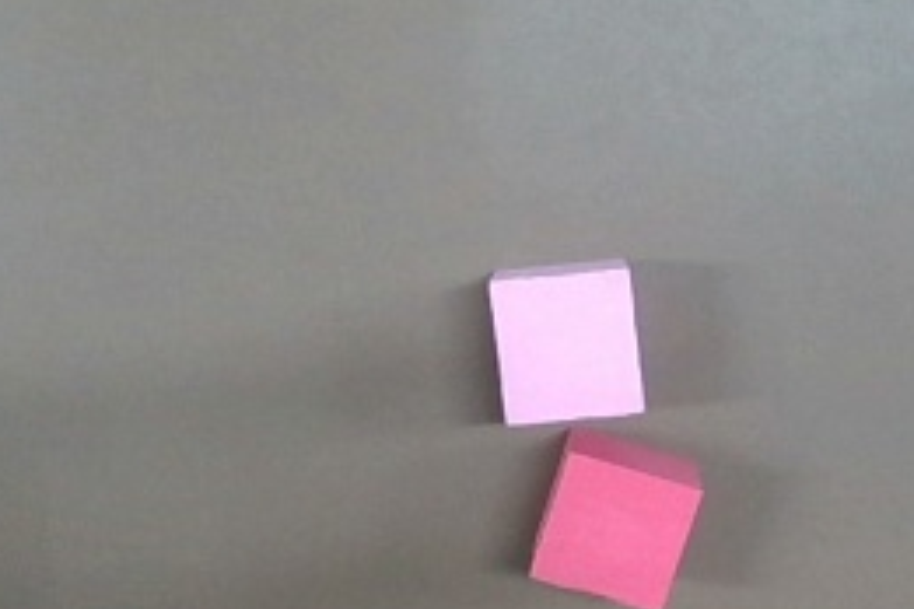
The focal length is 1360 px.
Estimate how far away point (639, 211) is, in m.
0.612
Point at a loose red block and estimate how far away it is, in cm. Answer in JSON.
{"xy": [614, 519], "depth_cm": 58.4}
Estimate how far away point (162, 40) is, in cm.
59.7
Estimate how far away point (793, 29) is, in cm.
59.4
